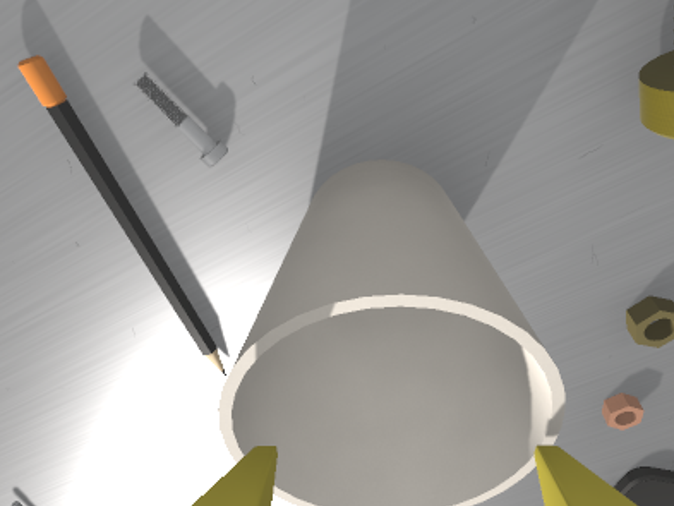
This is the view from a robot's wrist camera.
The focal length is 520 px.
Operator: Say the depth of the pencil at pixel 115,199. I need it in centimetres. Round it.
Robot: It's 19 centimetres away.
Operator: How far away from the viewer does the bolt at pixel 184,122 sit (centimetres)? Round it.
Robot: Approximately 17 centimetres.
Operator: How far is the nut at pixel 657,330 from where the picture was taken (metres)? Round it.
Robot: About 0.22 metres from the camera.
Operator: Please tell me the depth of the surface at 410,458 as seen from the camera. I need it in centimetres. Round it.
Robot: Roughly 15 centimetres from the viewpoint.
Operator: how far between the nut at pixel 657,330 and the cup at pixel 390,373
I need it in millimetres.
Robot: About 128 millimetres.
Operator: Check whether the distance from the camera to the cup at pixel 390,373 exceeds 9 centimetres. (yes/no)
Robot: Yes
